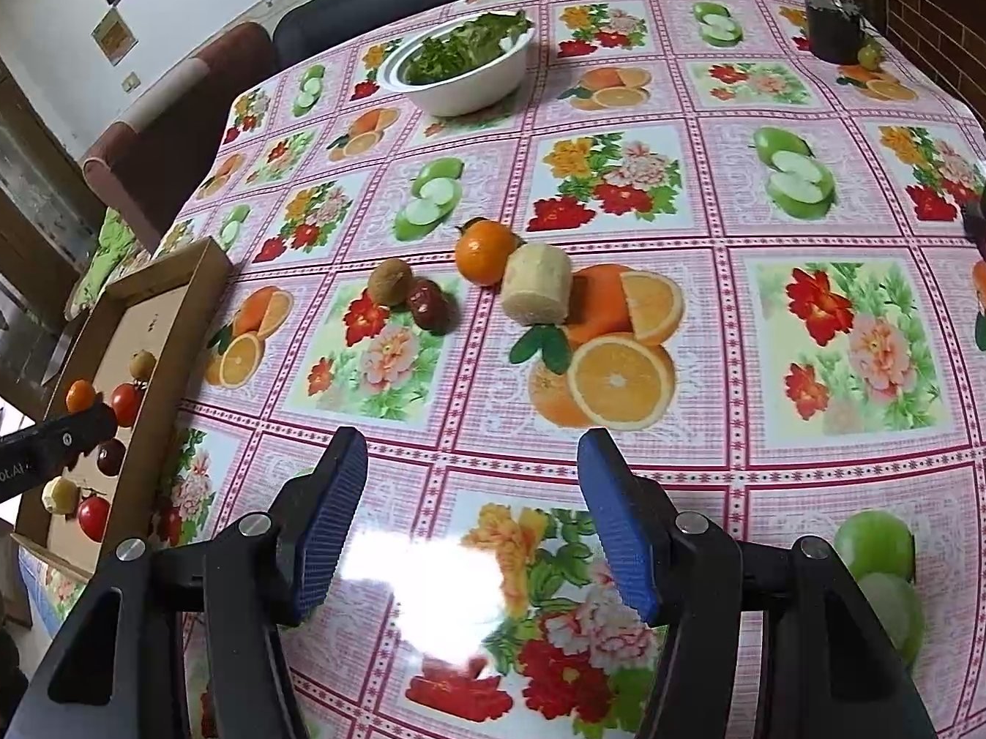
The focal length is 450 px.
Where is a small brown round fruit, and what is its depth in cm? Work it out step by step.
Pixel: (390, 283)
Edges: (381, 305), (399, 259)
Size in the image = √((399 - 381)² + (305 - 259)²) = 49 px
True size ≈ 2.7 cm
Distance from the camera = focal length · true size / size in the image = 450 · 2.7 / 49 = 24.8 cm
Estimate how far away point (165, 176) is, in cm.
120.0
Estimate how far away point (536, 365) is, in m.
0.204
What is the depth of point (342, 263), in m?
0.307
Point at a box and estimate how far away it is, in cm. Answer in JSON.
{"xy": [158, 309], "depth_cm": 37.2}
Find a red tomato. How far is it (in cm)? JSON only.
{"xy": [126, 399], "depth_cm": 26.4}
